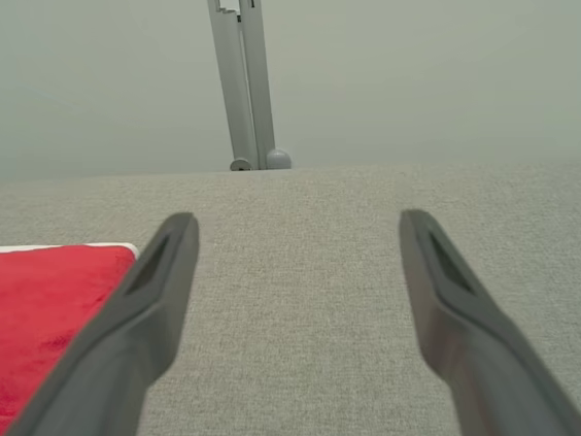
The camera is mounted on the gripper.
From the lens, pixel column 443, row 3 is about 673 mm away.
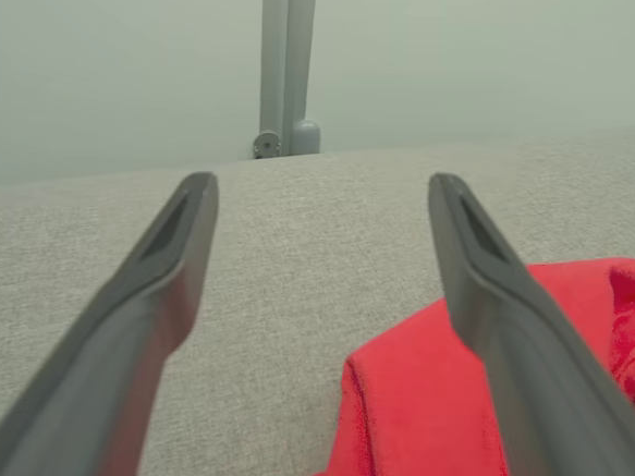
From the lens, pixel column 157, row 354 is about 79 mm away.
